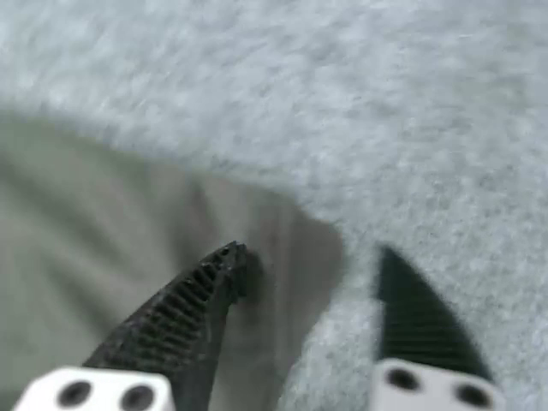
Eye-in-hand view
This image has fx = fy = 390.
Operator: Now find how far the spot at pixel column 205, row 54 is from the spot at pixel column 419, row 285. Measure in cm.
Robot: ~10.9 cm
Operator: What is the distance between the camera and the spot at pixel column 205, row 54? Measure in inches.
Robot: ~5.7 in
